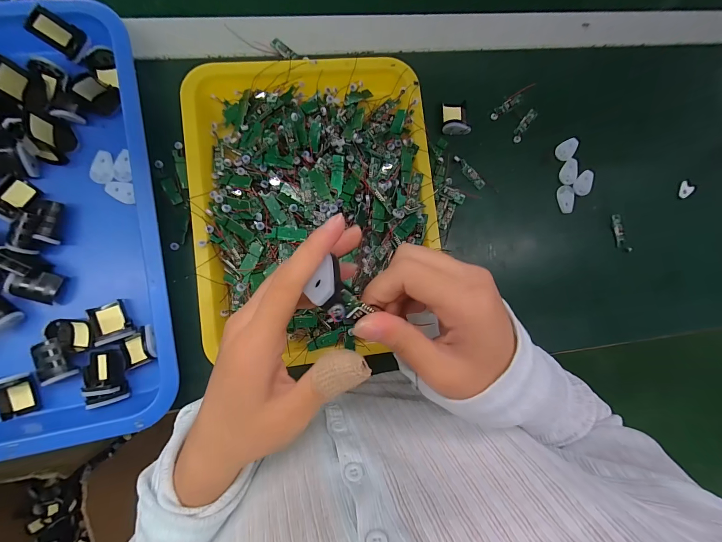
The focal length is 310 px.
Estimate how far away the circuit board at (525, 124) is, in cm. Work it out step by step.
Opposite edges: (534, 109), (513, 142)
Real span ≈ 5.2 cm
Apparent span = √((534 − 513)² + (142 − 109)²) = 39 px
Depth = focal length × real span ÷ apparent span = 310 × 5.2 ÷ 39 = 41.3 cm
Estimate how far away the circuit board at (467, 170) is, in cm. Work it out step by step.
Opposite edges: (454, 155), (483, 187)
Real span ≈ 5.4 cm
Apparent span = √((483 − 454)² + (187 − 155)²) = 43 px
Depth = focal length × real span ÷ apparent span = 310 × 5.4 ÷ 43 = 38.9 cm
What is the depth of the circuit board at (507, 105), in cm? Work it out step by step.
Opposite edges: (490, 119), (521, 94)
Real span ≈ 5.2 cm
Apparent span = √((521 − 490)² + (119 − 94)²) = 40 px
Depth = focal length × real span ÷ apparent span = 310 × 5.2 ÷ 40 = 40.3 cm
